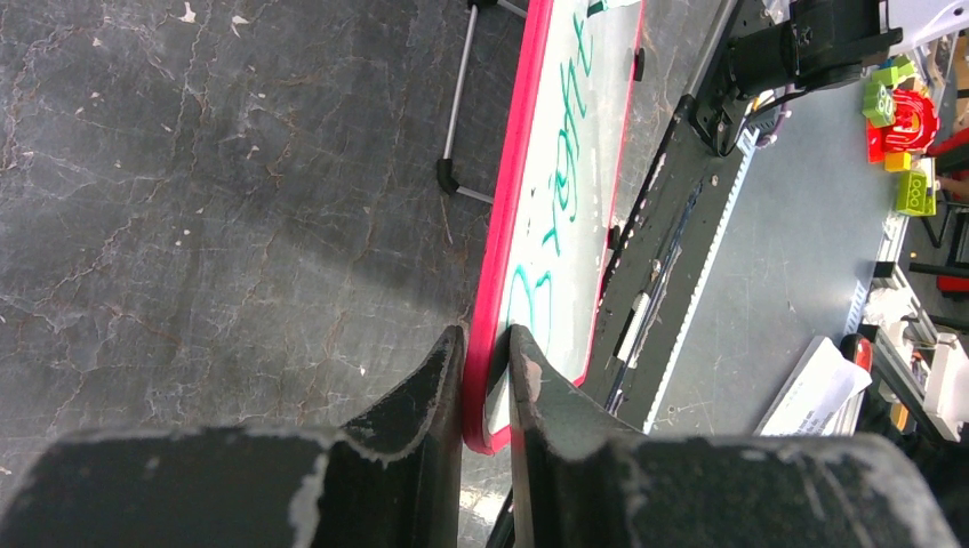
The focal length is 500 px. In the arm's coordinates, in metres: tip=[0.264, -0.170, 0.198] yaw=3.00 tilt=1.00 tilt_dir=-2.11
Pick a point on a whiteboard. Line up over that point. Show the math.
Whiteboard: pixel (543, 265)
Spot straight below the gripper: (331, 306)
Error right in the picture ≈ 0.029 m
Error up in the picture ≈ 0.021 m
Picture right, in the arm's axes = (cos(yaw), sin(yaw)) = (cos(3.00), sin(3.00)) = (-0.990, 0.141)
Picture up, in the arm's axes = (-sin(yaw), cos(yaw)) = (-0.141, -0.990)
Move = error right * picture right + error up * picture up = 0.029 * (-0.990, 0.141) + 0.021 * (-0.141, -0.990) = (-0.032, -0.017) m
Target = tip + move = (0.264, -0.170) + (-0.032, -0.017) = (0.232, -0.187) m
Distance to move = sqrt((-0.032)^2 + (-0.017)^2) = 0.036 m
Lined up before the move (within 0.02 m)? 0.036 >= 0.02, so no
